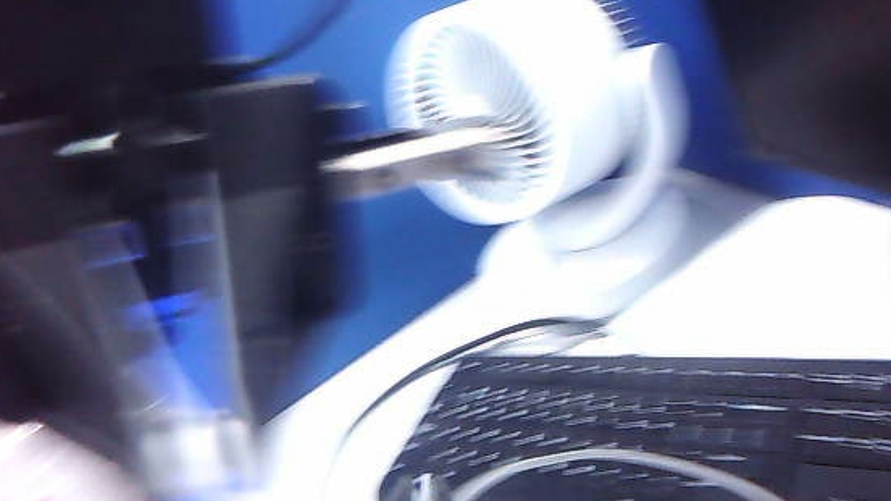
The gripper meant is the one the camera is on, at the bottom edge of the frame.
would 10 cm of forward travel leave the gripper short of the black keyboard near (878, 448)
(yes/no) Yes
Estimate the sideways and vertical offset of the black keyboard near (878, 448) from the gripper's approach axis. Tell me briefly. It's 20.9 cm to the right and 22.9 cm down.
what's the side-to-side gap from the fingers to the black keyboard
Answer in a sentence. The lateral shift required before the jaws line up with the black keyboard is 20.9 cm to the right.
